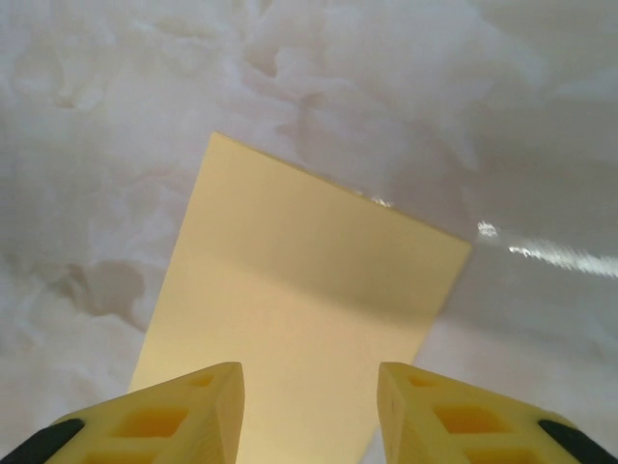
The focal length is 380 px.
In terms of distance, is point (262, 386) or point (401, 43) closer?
point (401, 43)

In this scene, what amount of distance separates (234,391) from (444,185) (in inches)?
3.22

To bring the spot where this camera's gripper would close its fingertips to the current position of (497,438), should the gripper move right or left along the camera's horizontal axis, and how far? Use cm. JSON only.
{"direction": "right", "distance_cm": 2.8}

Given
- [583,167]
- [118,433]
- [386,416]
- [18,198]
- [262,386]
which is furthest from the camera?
[18,198]

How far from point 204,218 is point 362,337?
0.230 ft

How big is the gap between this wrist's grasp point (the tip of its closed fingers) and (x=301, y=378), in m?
0.04

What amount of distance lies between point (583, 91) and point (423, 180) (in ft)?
0.16

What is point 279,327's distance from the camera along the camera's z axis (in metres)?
0.14

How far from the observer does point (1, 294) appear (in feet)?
0.57

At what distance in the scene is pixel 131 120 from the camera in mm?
142

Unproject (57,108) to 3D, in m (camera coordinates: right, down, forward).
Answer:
(-0.101, -0.051, 0.151)

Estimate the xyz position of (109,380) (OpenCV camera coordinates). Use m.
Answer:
(-0.086, 0.062, 0.161)

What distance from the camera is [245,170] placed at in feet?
0.43

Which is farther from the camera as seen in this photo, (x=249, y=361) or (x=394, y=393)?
(x=249, y=361)

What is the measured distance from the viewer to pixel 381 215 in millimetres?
121

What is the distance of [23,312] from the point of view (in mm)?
171

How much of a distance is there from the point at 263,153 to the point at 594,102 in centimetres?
9.7

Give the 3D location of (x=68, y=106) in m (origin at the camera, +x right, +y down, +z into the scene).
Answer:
(-0.096, -0.051, 0.150)

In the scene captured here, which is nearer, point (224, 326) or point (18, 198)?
point (224, 326)

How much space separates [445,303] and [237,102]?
9.5 cm

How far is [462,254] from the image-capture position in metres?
0.12

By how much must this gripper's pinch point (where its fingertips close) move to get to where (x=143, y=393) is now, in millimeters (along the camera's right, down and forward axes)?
(-33, -5, -20)

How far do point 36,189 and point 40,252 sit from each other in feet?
0.09

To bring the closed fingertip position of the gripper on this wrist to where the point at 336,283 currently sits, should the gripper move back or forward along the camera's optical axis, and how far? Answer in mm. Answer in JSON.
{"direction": "forward", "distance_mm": 34}

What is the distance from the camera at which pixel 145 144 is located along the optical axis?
14.2 centimetres

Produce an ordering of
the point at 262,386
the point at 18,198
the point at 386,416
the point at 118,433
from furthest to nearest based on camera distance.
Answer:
1. the point at 18,198
2. the point at 262,386
3. the point at 386,416
4. the point at 118,433

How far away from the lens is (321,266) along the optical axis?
0.13 m
